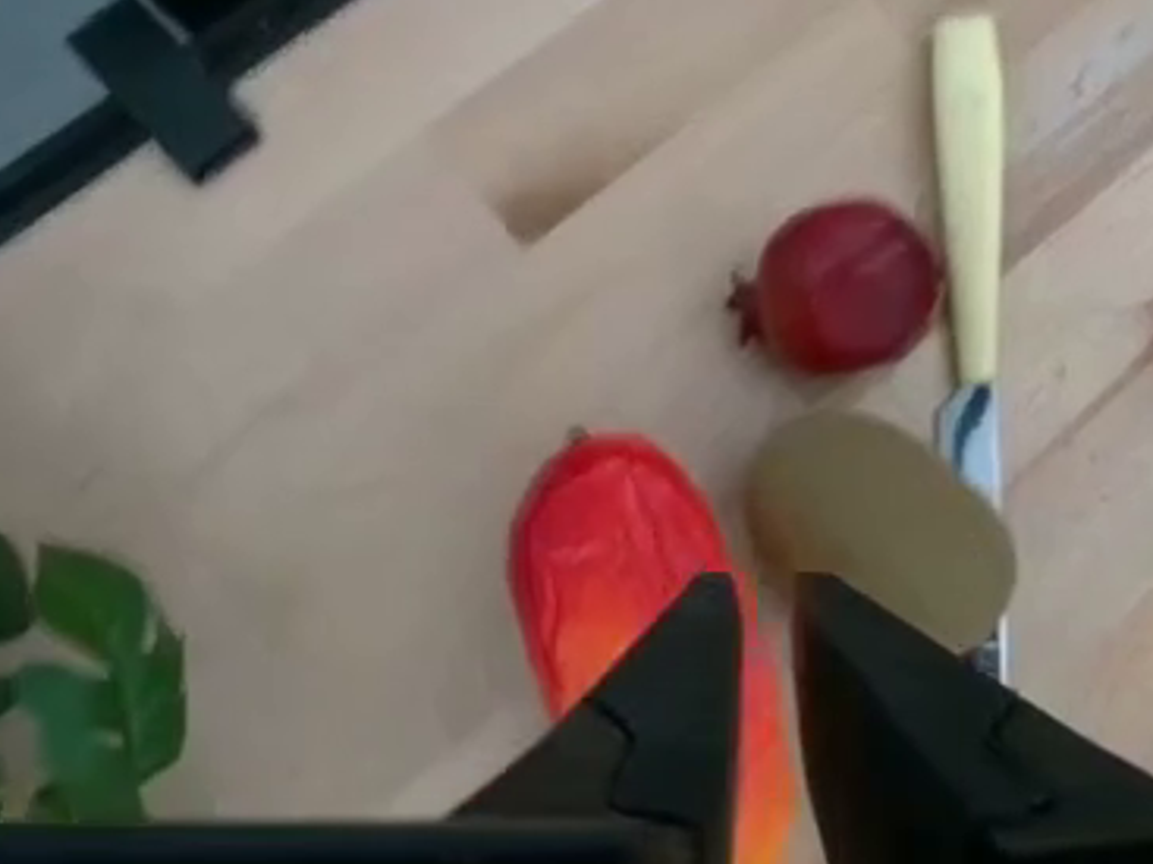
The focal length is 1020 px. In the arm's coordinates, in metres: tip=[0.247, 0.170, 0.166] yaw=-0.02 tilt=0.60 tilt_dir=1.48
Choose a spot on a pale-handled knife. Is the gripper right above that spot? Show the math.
Pale-handled knife: pixel (966, 152)
Where the gripper would land: (672, 654)
Gap right in the picture ≈ 0.081 m
Gap up in the picture ≈ 0.138 m
Picture right, in the arm's axes = (cos(yaw), sin(yaw)) = (cos(-0.02), sin(-0.02)) = (1.000, -0.020)
Picture up, in the arm's axes = (-sin(yaw), cos(yaw)) = (0.020, 1.000)
Move = gap right × picture right + gap up × picture up = 0.081 × (1.000, -0.020) + 0.138 × (0.020, 1.000) = (0.084, 0.136) m
Goal = tip + move = (0.247, 0.170) + (0.084, 0.136) = (0.331, 0.306) m
Length of the move = √(0.084² + 0.136²) = 0.160 m
Lined up (within 0.02 m)? 0.160 ≥ 0.02, so no
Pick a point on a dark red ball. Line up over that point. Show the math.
Dark red ball: pixel (846, 290)
Where the gripper would land: (672, 654)
Gap right in the picture ≈ 0.039 m
Gap up in the picture ≈ 0.085 m
Picture right, in the arm's axes = (cos(yaw), sin(yaw)) = (cos(-0.02), sin(-0.02)) = (1.000, -0.020)
Picture up, in the arm's axes = (-sin(yaw), cos(yaw)) = (0.020, 1.000)
Move = gap right × picture right + gap up × picture up = 0.039 × (1.000, -0.020) + 0.085 × (0.020, 1.000) = (0.041, 0.084) m
Goal = tip + move = (0.247, 0.170) + (0.041, 0.084) = (0.288, 0.254) m
Length of the move = √(0.041² + 0.084²) = 0.093 m
Already lined up (within 0.02 m)? 0.093 ≥ 0.02, so no
